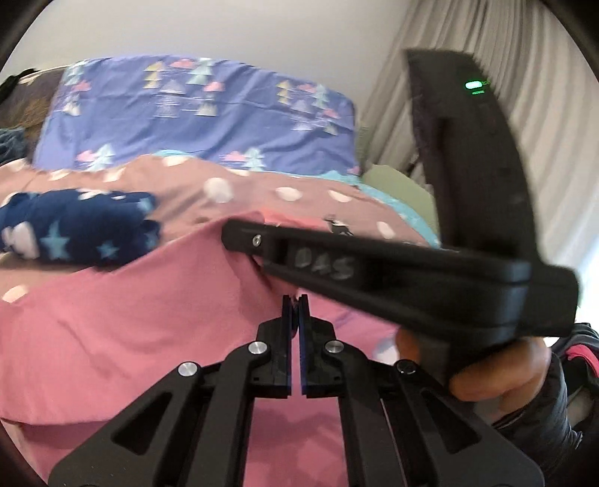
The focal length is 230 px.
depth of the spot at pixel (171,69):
603 millimeters.
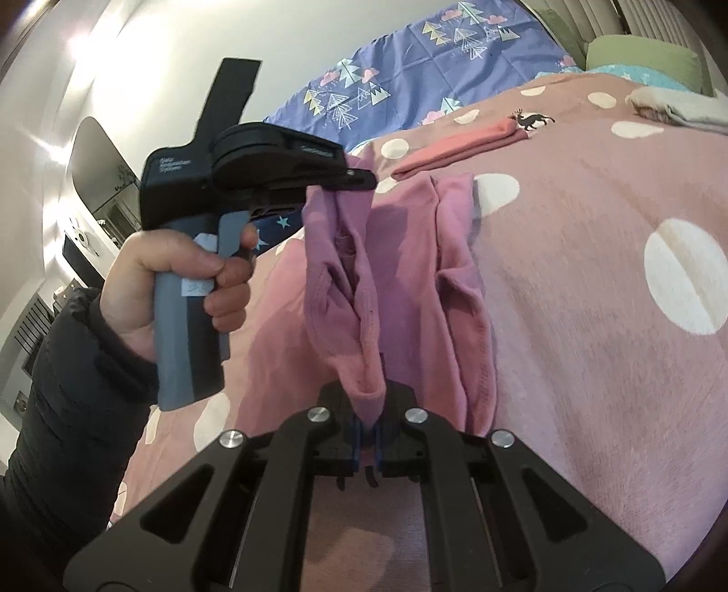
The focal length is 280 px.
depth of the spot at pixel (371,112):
907 millimeters.
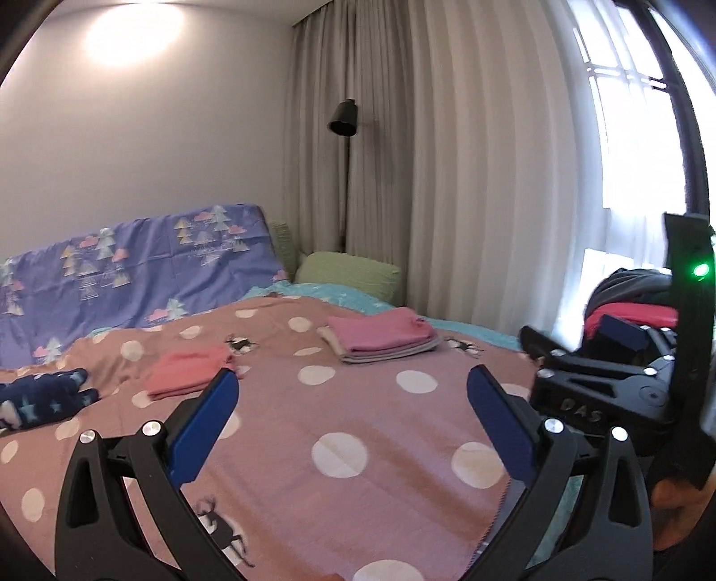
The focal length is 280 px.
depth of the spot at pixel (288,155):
1581 millimeters.
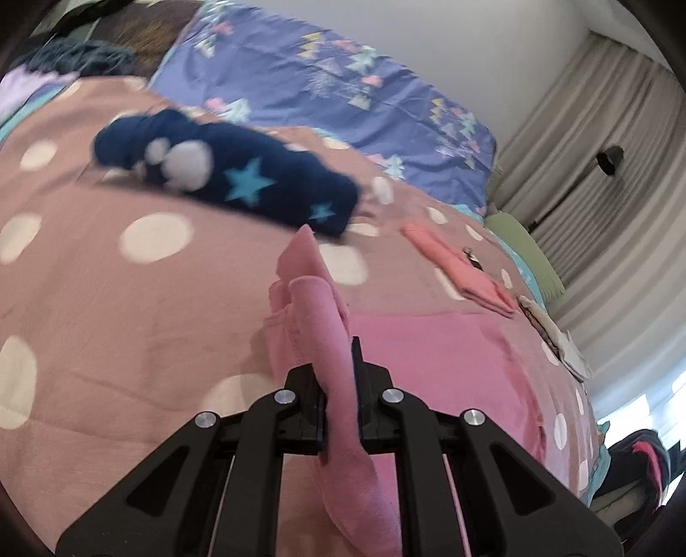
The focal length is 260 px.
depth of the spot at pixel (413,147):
931 millimeters.
